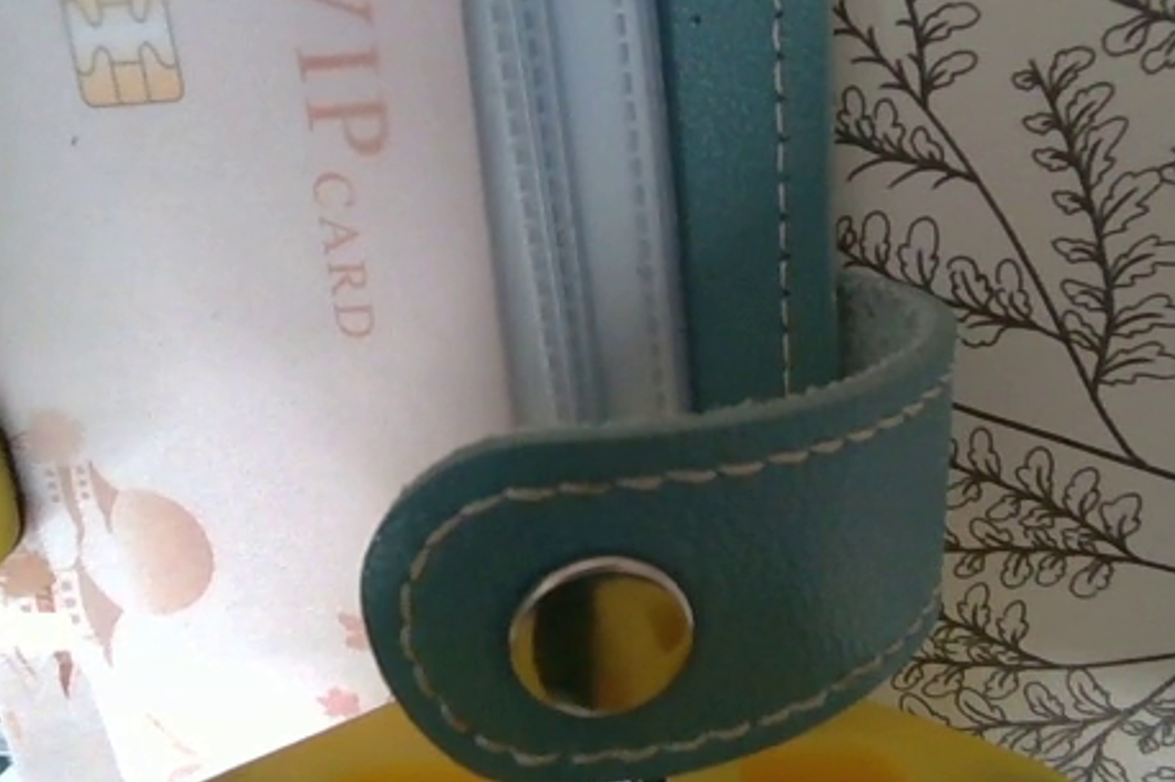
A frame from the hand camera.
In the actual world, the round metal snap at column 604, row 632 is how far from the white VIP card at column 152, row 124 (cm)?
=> Somewhere around 5.5 centimetres.
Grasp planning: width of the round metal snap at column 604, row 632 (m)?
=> Around 0.010 metres, I'd say.
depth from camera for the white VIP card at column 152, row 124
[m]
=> Depth: 0.081 metres.
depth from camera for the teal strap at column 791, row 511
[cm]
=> It's 5.8 centimetres away.
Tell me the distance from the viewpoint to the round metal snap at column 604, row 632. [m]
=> 0.058 metres, roughly.
